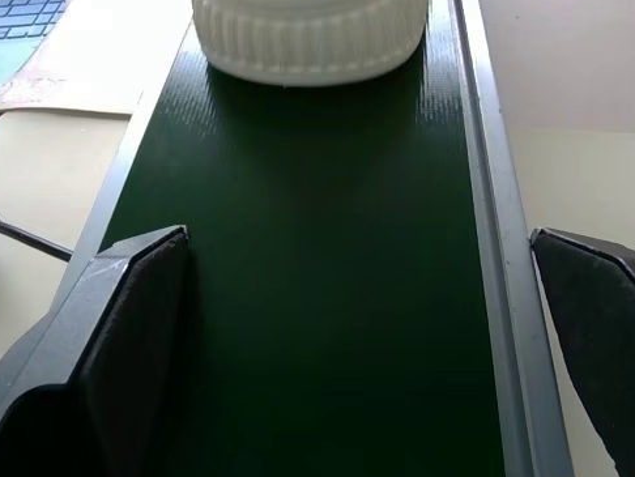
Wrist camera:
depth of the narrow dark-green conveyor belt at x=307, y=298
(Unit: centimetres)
Approx. 9.7 cm

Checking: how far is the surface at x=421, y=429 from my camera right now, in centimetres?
Approx. 8.3 cm

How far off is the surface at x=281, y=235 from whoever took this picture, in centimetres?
Approx. 10.6 cm

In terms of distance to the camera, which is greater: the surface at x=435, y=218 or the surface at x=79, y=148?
The surface at x=79, y=148

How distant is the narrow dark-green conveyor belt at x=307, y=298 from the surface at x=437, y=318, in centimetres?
Approx. 2.4 cm

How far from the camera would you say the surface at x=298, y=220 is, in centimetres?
Approx. 10.7 cm

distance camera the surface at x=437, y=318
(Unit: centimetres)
Approx. 9.2 cm

